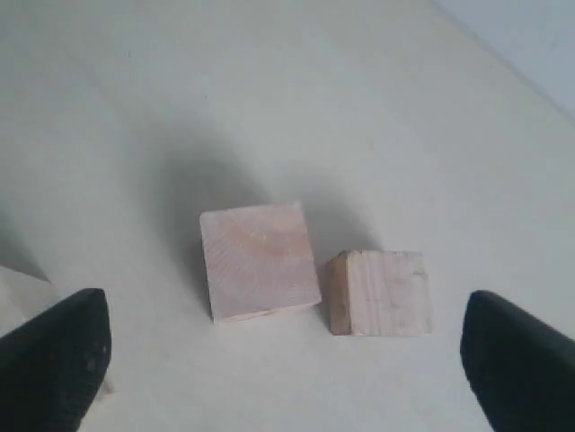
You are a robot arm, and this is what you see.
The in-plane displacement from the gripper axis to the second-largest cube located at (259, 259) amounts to 0.013 metres to the left and 0.047 metres down.
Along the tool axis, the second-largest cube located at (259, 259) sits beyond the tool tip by 0.118 metres.
